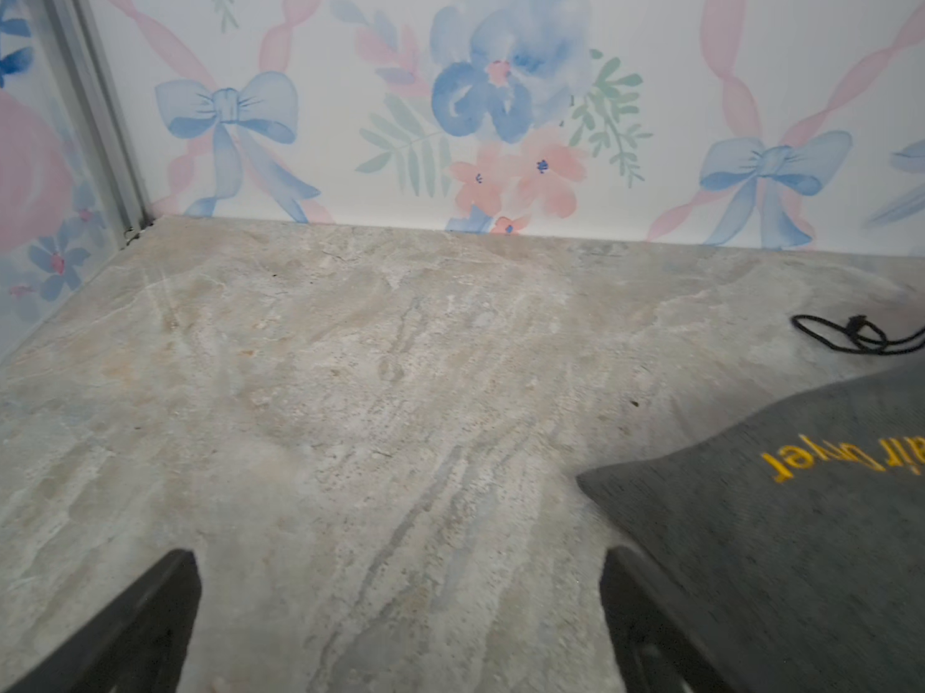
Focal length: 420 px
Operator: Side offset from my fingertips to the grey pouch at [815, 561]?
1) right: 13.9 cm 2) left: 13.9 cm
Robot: 1
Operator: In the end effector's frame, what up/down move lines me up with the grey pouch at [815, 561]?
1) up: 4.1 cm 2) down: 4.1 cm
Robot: 2
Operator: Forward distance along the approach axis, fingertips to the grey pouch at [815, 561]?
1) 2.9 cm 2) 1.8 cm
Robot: 1
